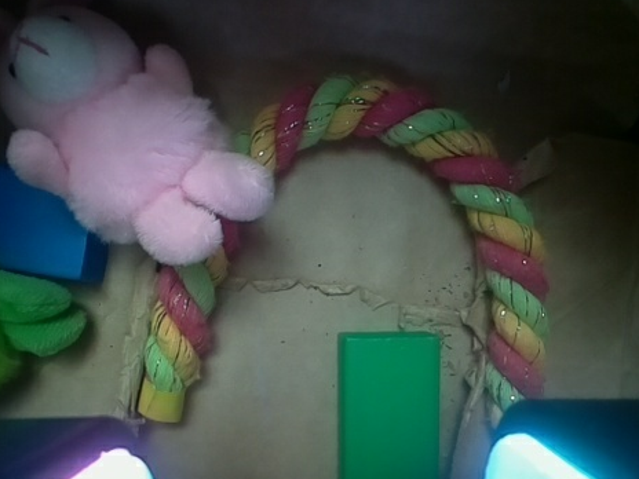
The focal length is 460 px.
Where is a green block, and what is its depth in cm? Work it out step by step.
Location: (389, 369)
Edges: (339, 434), (438, 434)
Span in the image = 438 - 339 = 99 px
Real span ≈ 3.1 cm
Distance = focal length · real span / span in the image = 460 · 3.1 / 99 = 14.4 cm
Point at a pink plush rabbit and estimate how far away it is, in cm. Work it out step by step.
Location: (113, 135)
Edges: (30, 15), (203, 257)
Span in the image = √((203 - 30)² + (257 - 15)²) = 297 px
Real span ≈ 7.2 cm
Distance = focal length · real span / span in the image = 460 · 7.2 / 297 = 11.2 cm
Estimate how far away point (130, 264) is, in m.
0.147
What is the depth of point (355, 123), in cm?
13.8
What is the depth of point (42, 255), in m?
0.129
